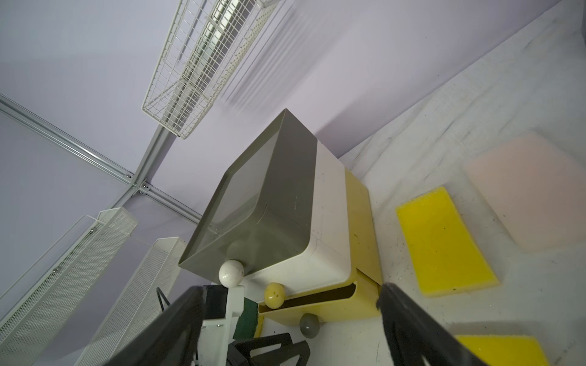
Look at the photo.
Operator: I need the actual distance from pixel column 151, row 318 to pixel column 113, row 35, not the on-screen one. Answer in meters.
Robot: 0.640 m
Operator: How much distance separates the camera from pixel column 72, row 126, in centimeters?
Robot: 64.3 cm
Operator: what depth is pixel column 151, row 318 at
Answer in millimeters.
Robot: 527 mm
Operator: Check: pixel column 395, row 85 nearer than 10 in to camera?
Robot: no
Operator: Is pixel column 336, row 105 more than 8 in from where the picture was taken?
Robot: yes
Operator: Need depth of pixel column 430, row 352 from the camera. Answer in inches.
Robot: 2.5 in
